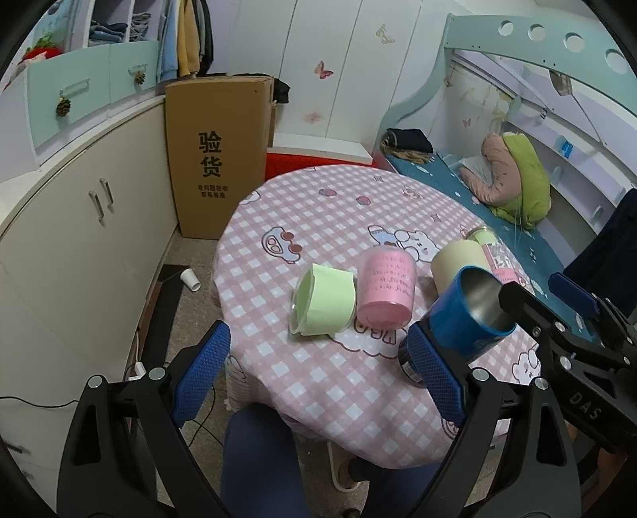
- In this picture, how far from the camera is the pink cup at (x=385, y=293) (mm)? Return JSON.
- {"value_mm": 215}
- What's the distance to the spot at pixel (x=193, y=437) from the camera position (mm)? Return JSON.
- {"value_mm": 589}
- Find the depth of the green cup at (x=325, y=301). Report lengths in mm. Return JSON.
- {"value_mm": 196}
- In this picture, how far from the camera is the cardboard box at (x=217, y=155) (mm)? Return JSON.
- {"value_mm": 932}
- Of the spot at pixel (x=459, y=84) and the spot at pixel (x=466, y=355), which one is farther from the camera? Return JSON.
- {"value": "spot at pixel (x=459, y=84)"}
- how far is it the pink cup at (x=385, y=293) to the green cup at (x=325, y=301)
Report lengths in mm. Return JSON.
- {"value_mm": 59}
- What's the distance from my viewpoint to the spot at pixel (x=132, y=354) (mm)? Return JSON.
- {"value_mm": 691}
- Given the spot at pixel (x=126, y=327) and the spot at pixel (x=199, y=308), return the one farther from the camera. Return JSON.
- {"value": "spot at pixel (x=199, y=308)"}
